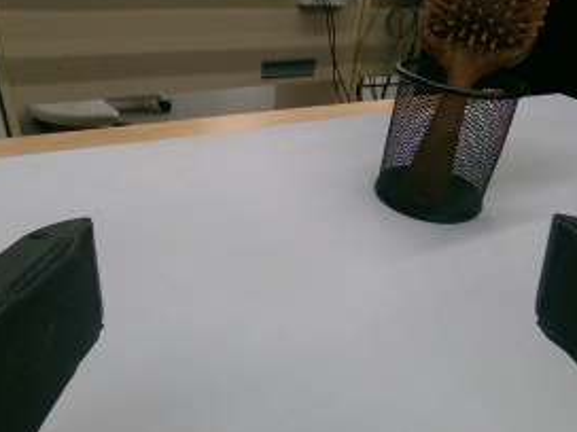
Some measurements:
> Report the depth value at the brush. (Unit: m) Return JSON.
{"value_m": 0.321}
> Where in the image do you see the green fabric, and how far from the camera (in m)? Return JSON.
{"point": null, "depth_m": null}
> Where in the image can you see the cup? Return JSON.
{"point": [444, 151]}
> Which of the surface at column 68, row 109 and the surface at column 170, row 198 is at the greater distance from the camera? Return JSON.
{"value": "surface at column 68, row 109"}
